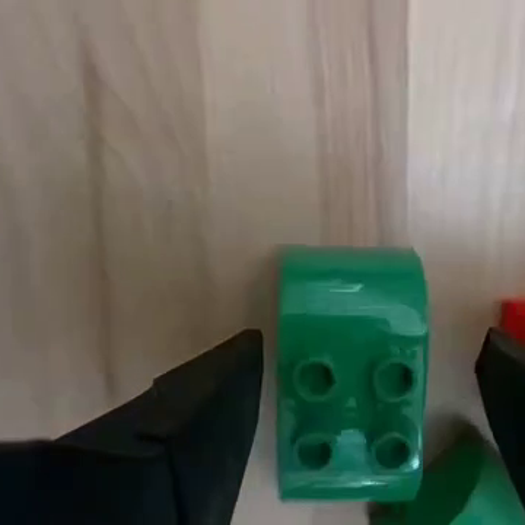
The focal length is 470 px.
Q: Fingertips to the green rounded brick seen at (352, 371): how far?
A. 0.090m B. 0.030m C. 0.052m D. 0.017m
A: D
